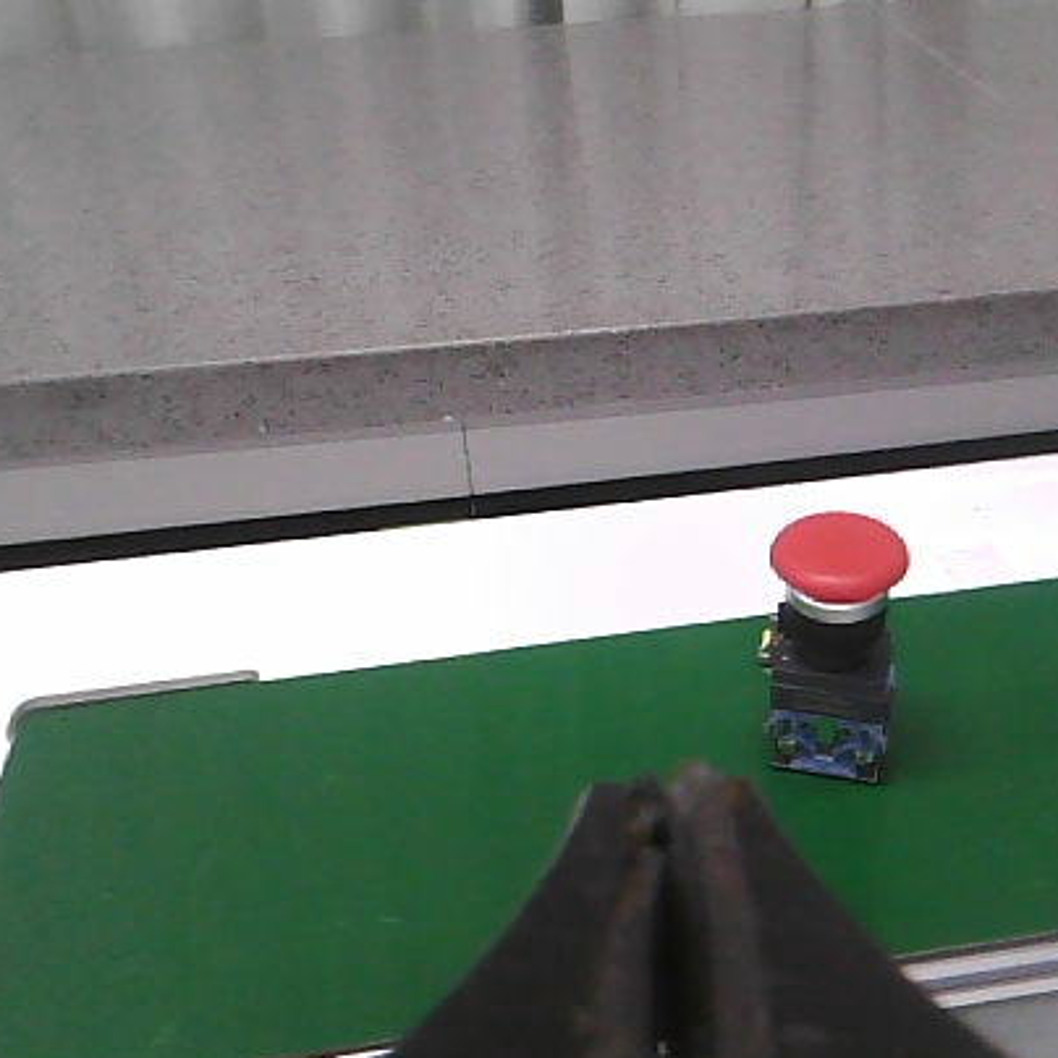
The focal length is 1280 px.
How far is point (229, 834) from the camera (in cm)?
37.4
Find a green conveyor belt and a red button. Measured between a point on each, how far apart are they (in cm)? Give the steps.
Green conveyor belt: at (234, 875), depth: about 36.1 cm
Red button: at (834, 556), depth: about 35.3 cm
Difference in the image plane: about 18.9 cm
Depth difference = 36.1 - 35.3 = 0.8 cm
Straight-line distance = sqrt(difference in the image plane^2 + depth difference^2) = sqrt(18.9^2 + 0.8^2) = 18.9 cm
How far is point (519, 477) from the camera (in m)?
0.635
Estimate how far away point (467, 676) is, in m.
0.431
